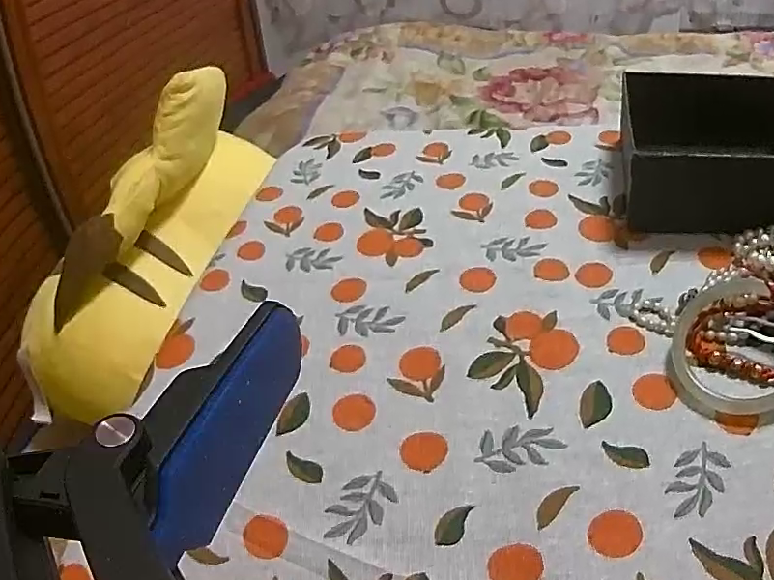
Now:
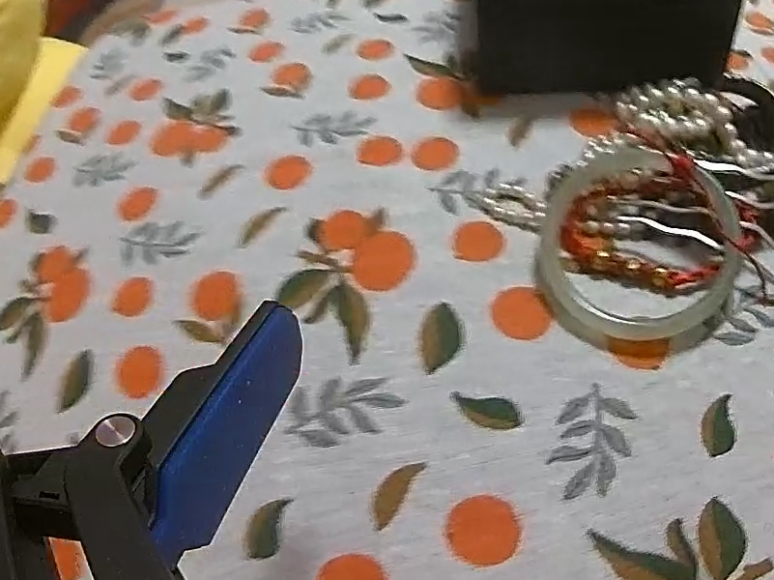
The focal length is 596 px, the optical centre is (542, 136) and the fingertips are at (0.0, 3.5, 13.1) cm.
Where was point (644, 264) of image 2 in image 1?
[745, 362]
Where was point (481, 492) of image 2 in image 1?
[616, 508]
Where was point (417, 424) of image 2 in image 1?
[575, 461]
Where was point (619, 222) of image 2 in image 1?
[730, 332]
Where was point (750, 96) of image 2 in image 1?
out of view
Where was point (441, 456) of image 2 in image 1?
[590, 483]
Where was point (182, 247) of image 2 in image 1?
[389, 327]
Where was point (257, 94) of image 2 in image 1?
[447, 215]
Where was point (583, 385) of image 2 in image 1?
[695, 442]
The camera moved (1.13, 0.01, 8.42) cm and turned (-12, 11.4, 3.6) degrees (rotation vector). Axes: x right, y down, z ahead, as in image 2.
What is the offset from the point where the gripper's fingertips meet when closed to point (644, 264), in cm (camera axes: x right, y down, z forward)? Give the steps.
Match in image 1: (745, 362)
Lens distortion: too large to triangulate
Depth ≈ 20.8 cm
Right of the camera ≈ 3.7 cm
Down from the camera ≈ 4.6 cm
From the fingertips = (right, down, depth) − fingertips = (3.7, 4.6, 20.8) − (0.0, 3.5, 13.1) = (3.7, 1.1, 7.7) cm
Between the fingers? no
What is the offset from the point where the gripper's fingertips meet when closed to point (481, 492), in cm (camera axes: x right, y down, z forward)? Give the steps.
Match in image 1: (616, 508)
Lens distortion: too large to triangulate
Depth ≈ 14.7 cm
Right of the camera ≈ -1.7 cm
Down from the camera ≈ 10.1 cm
From the fingertips = (right, down, depth) − fingertips = (-1.7, 10.1, 14.7) − (0.0, 3.5, 13.1) = (-1.7, 6.6, 1.6) cm
Between the fingers? no
